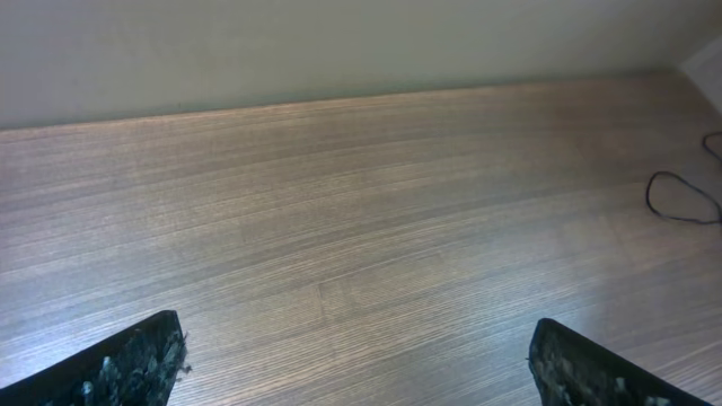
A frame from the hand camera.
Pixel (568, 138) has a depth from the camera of 65.9 cm.
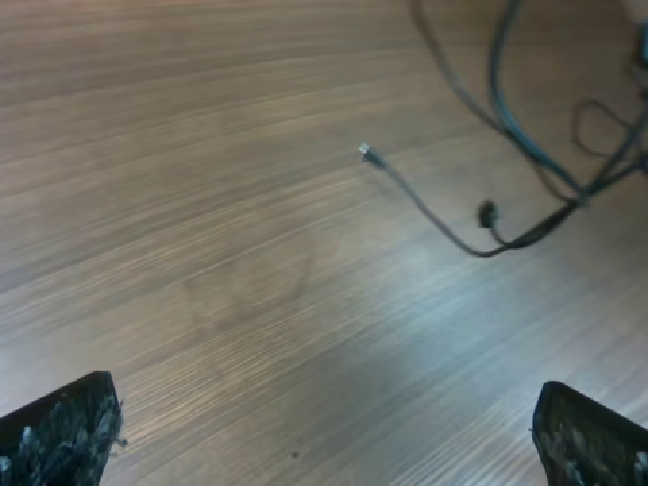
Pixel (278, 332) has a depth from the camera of 37.4 cm.
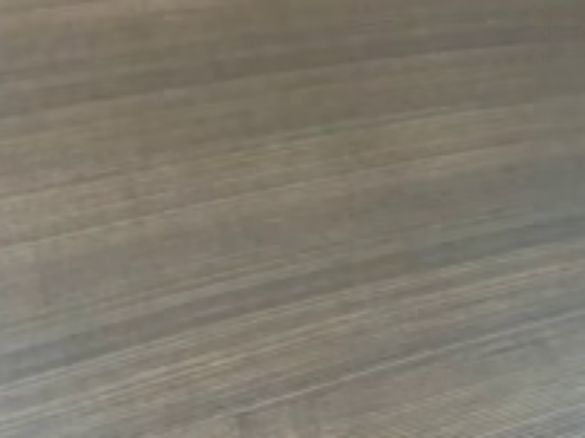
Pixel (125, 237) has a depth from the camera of 47.7 cm.
